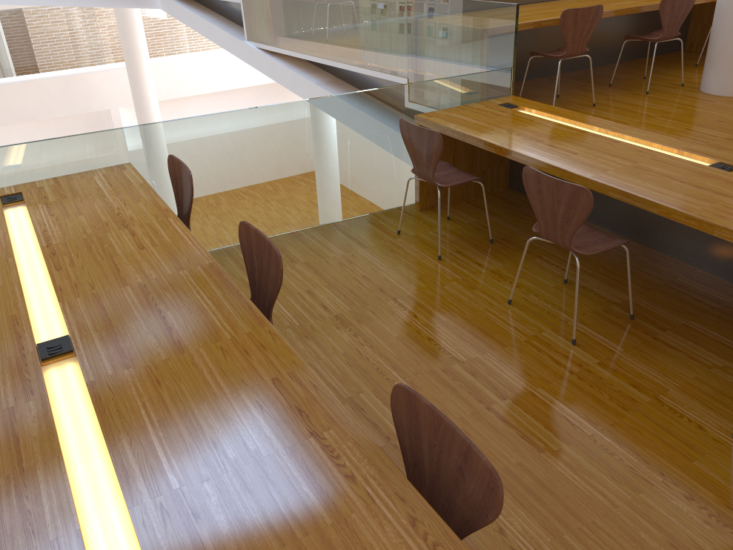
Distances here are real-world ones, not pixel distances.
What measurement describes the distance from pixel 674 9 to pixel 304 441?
471 centimetres

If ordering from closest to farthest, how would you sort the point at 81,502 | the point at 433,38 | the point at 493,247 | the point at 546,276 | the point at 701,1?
1. the point at 81,502
2. the point at 546,276
3. the point at 493,247
4. the point at 433,38
5. the point at 701,1

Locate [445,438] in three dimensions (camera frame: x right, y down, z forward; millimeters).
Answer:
(167, 348, 1401)

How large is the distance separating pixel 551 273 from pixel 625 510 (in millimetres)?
1536

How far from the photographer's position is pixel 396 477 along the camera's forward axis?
137cm

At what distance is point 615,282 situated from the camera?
10.7ft

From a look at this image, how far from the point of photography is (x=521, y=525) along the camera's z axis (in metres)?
1.99

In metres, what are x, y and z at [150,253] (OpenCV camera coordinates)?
(-0.78, -0.08, 2.38)

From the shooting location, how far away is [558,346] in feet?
9.19

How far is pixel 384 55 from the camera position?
5.24m

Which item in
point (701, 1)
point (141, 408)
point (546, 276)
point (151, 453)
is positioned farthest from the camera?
point (701, 1)

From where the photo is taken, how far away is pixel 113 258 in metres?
2.36

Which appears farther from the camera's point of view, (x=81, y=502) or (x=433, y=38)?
(x=433, y=38)

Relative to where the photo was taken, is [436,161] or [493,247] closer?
[436,161]

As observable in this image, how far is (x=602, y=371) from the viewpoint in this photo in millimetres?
2635

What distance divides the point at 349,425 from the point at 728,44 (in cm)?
461

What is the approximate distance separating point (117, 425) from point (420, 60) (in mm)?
3993

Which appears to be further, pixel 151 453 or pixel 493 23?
pixel 493 23

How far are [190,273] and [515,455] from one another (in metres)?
1.27

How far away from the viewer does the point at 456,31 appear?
449 cm

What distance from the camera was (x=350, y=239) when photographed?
3.84 m

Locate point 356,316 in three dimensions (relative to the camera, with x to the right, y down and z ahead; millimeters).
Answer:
(-49, 193, 3088)

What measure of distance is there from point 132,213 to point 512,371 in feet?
5.56
